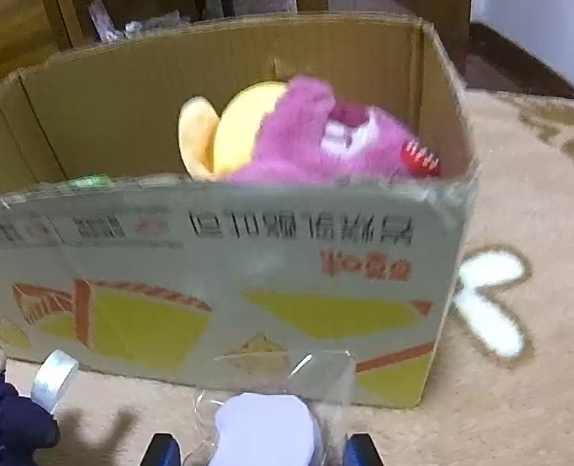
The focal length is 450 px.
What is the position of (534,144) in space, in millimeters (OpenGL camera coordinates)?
(187, 76, -306)

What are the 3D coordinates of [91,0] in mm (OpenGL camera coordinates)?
(-568, 747, -1162)

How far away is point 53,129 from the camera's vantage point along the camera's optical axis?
0.880 feet

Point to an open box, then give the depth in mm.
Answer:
[191, 256], 125 mm

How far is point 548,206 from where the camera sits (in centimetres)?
25.1

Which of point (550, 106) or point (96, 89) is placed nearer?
point (96, 89)

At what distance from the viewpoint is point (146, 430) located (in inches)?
6.81

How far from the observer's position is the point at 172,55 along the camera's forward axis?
0.752ft

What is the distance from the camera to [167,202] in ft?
0.367

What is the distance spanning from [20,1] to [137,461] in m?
1.398

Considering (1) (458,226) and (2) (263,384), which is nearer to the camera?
(1) (458,226)

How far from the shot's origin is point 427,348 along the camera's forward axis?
5.46 inches

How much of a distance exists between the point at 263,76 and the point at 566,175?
215 mm

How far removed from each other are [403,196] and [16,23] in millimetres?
1444

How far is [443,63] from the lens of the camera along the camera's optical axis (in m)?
0.153

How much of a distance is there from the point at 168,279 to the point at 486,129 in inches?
11.22

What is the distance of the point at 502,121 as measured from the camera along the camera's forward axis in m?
0.333

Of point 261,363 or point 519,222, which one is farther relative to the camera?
point 519,222
